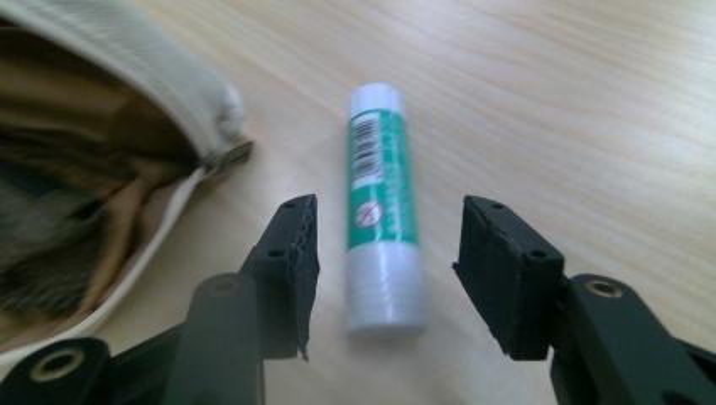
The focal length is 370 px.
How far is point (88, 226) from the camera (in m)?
0.111
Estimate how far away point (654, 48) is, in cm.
19.4
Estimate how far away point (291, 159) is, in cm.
16.7
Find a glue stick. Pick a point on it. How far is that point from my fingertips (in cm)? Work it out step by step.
Where the fingertips would meet: pixel (386, 223), depth ≈ 11.2 cm
Glue stick: pixel (385, 289), depth ≈ 11.0 cm
Forward = object depth - fingertip depth = 11.0 - 11.2 = -0.2 cm
Right of the fingertips ≈ 0.0 cm
Down from the fingertips ≈ 2.0 cm
Distance = sqrt(forward^2 + right^2 + down^2) = sqrt((-0.2)^2 + 0.0^2 + 2.0^2) = 2.0 cm
